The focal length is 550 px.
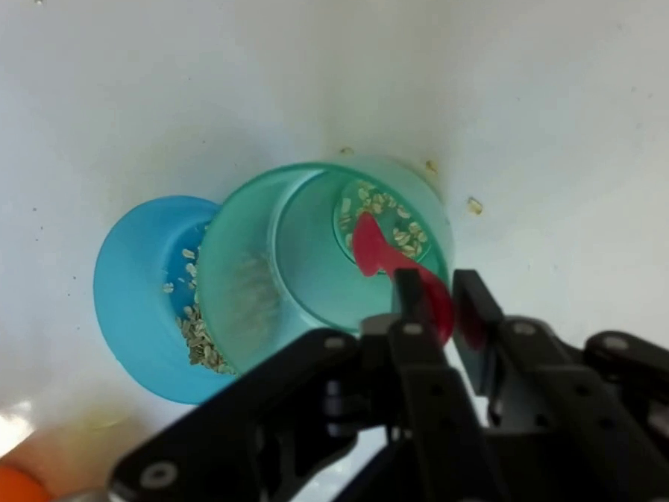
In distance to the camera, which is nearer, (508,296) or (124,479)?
(124,479)

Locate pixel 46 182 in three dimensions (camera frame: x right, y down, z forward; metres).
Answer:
(-0.201, -0.048, 0.382)

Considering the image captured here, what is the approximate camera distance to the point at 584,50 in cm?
27.7

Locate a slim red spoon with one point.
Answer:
(395, 261)

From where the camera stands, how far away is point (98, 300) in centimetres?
32.2

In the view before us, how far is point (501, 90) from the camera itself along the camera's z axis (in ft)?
0.950

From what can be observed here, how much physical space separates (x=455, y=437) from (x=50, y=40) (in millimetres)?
388

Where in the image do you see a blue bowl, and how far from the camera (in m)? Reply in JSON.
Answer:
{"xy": [128, 300], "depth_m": 0.338}

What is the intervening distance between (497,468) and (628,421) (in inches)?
1.12

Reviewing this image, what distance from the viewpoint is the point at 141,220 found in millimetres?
316

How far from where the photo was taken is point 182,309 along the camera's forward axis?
0.357 meters

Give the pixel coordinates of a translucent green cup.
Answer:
[316,254]

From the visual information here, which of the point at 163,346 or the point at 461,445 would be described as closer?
the point at 461,445

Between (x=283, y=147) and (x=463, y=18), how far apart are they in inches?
4.79

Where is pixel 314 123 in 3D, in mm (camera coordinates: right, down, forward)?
(-12, -74, 319)

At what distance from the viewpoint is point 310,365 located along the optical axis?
11.2 centimetres

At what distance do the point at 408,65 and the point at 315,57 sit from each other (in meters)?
0.054

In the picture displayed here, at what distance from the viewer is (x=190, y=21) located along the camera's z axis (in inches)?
13.14

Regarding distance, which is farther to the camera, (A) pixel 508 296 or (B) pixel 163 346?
(B) pixel 163 346

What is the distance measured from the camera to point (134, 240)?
0.327m
